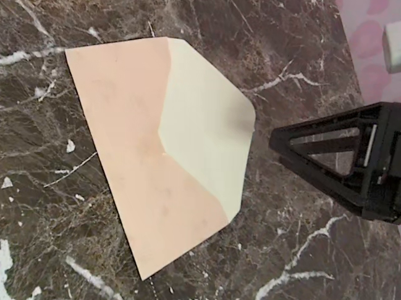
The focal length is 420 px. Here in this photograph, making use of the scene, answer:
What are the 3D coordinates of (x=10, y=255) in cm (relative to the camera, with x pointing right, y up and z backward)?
(-10.9, -5.7, -21.9)

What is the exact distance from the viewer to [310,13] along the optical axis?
60.6 centimetres

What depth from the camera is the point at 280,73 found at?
0.505 metres

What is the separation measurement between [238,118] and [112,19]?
0.155 meters

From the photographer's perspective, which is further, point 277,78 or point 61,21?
point 277,78

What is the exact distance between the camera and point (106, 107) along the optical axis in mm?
297

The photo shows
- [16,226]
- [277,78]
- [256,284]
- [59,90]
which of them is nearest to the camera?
[16,226]

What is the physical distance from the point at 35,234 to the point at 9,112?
0.072 metres

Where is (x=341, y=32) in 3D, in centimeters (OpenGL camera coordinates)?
(19.2, 15.8, -66.7)

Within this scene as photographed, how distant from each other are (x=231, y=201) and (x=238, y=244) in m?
0.036

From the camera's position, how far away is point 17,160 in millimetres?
235

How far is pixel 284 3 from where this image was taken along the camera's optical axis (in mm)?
555

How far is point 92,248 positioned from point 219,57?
9.14 inches

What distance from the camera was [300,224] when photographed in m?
0.459

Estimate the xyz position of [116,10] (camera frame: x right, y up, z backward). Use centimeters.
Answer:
(-7.0, 10.5, -33.1)

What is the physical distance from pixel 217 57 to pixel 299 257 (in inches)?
8.01

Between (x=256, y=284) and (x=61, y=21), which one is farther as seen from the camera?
(x=256, y=284)

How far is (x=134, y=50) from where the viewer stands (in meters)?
0.334

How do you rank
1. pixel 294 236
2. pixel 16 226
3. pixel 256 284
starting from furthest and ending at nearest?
pixel 294 236, pixel 256 284, pixel 16 226

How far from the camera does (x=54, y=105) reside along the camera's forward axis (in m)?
0.265

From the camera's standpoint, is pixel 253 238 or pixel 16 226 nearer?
pixel 16 226

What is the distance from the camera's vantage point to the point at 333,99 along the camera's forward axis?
59.3 centimetres

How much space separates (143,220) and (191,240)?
0.163ft
